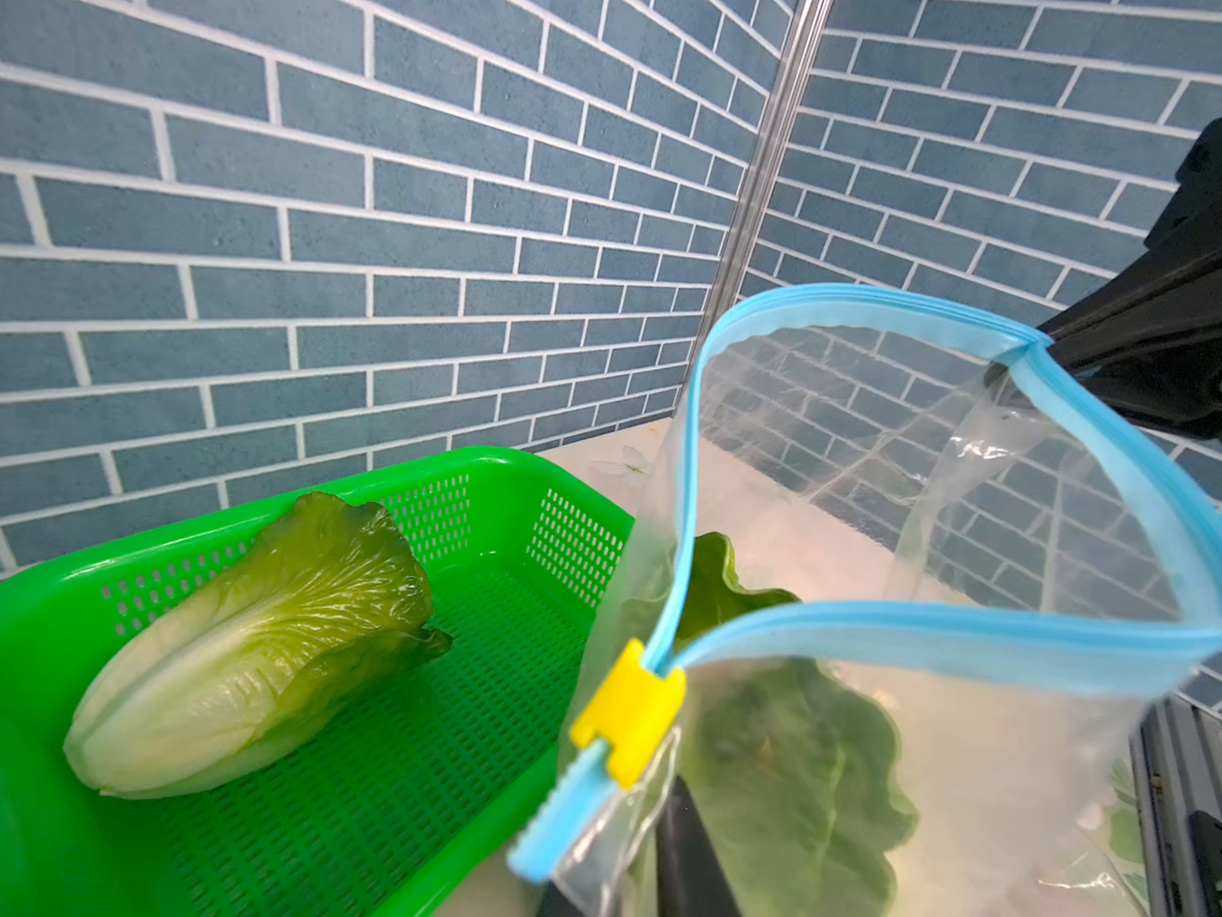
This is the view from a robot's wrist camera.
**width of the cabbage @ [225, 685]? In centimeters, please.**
9.7 cm.

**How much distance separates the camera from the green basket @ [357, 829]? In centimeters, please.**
29.1 cm.

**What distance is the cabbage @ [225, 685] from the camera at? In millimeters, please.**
258 mm.

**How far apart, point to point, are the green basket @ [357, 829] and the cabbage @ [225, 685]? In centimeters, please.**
10.6 cm.

